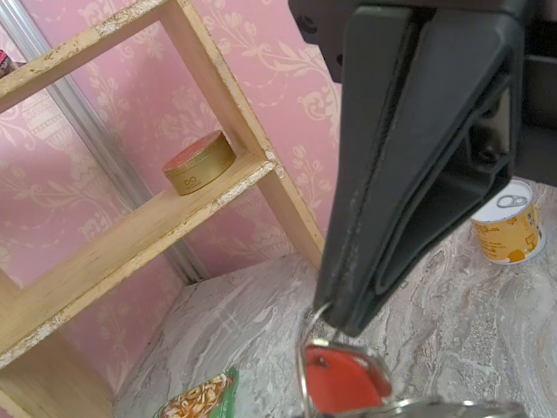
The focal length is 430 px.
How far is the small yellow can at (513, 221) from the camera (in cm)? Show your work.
Physical size: about 7.0 cm
Endpoints: (478, 236), (538, 211)
Apparent size = sqrt((538 - 478)^2 + (236 - 211)^2) = 65 px
Distance from the camera = focal length * physical size / apparent size = 430 * 7.0 / 65 = 46.3 cm
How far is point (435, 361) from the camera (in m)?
0.455
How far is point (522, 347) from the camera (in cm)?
41.7
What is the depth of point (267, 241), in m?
0.865
